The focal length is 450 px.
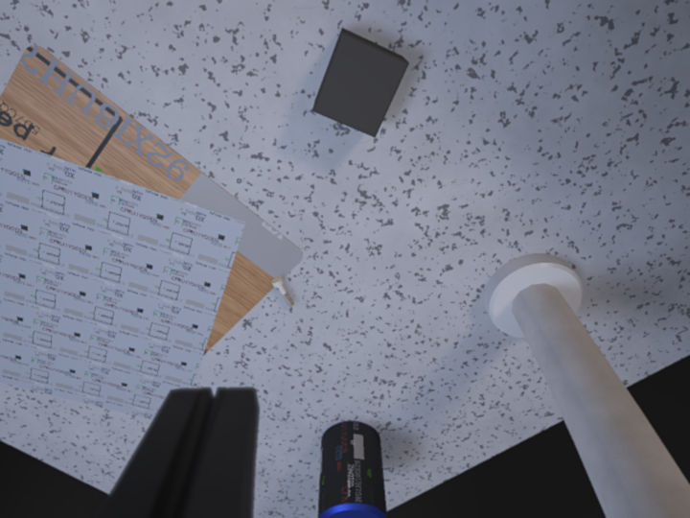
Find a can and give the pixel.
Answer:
(351,472)

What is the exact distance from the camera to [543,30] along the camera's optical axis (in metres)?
0.34

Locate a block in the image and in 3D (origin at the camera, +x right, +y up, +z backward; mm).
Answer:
[359, 82], at (10, 122, -313)

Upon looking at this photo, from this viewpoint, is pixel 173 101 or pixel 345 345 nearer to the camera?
pixel 173 101

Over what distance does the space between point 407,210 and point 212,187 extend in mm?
174

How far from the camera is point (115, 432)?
558 mm

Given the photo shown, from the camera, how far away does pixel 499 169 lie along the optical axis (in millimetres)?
390

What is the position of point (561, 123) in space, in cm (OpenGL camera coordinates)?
(17.7, 11.1, -37.0)

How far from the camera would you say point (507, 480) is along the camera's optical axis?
187.3 centimetres

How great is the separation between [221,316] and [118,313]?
0.10 meters

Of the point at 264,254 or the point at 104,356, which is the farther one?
the point at 104,356

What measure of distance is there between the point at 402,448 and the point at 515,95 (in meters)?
0.44

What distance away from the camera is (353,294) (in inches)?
17.91

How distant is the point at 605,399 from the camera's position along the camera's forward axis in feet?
0.97

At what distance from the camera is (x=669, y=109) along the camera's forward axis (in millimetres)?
365

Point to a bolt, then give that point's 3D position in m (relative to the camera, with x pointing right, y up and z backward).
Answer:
(283, 290), at (-0.060, -0.030, -0.441)

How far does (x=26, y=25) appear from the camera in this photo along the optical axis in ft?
1.09

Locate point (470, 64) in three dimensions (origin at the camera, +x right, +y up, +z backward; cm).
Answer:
(9.6, 14.9, -34.7)

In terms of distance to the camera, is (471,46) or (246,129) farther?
(246,129)

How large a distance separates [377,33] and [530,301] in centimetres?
26.3
